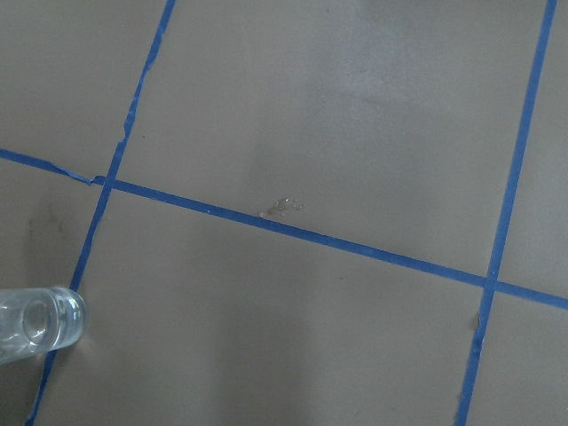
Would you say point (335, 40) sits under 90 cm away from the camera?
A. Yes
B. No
A
